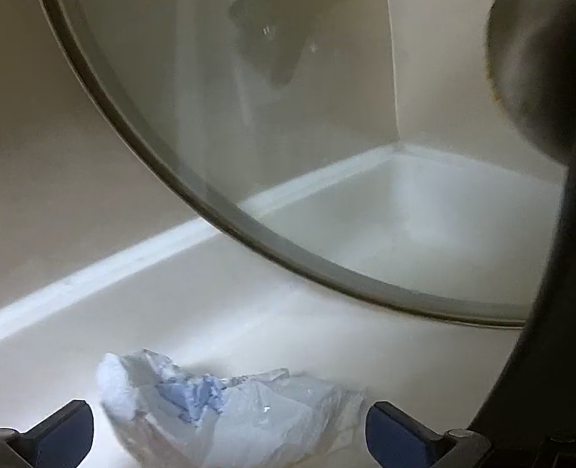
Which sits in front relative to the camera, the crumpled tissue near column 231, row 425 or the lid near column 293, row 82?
crumpled tissue
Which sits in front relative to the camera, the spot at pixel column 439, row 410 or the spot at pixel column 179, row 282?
spot at pixel column 439, row 410
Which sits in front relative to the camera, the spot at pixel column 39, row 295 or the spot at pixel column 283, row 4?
spot at pixel column 39, row 295
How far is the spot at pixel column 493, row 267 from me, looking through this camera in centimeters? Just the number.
24.2
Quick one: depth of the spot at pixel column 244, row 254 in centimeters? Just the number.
24.5
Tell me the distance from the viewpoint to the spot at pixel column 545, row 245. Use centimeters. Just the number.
23.3
